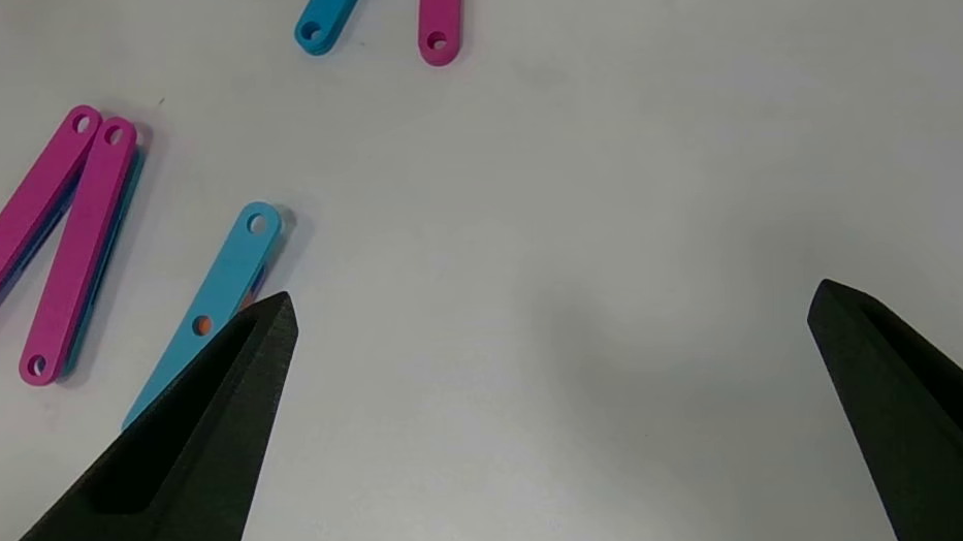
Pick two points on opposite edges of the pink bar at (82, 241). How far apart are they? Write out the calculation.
Real size ≈ 12.9 cm
Edge pixels: (35, 385), (123, 119)
Apparent size = √((123 - 35)² + (385 - 119)²) = 280 px
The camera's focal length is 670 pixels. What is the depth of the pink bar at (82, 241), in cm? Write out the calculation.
Depth = focal length × real size / apparent size = 670 × 12.9 / 280 = 30.9 cm
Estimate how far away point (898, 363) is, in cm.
9.8
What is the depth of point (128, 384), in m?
0.303
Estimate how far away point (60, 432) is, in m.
0.305
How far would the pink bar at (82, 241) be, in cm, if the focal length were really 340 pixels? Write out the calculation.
Depth = focal length × real size / apparent size = 340 × 12.9 / 280 = 15.7 cm
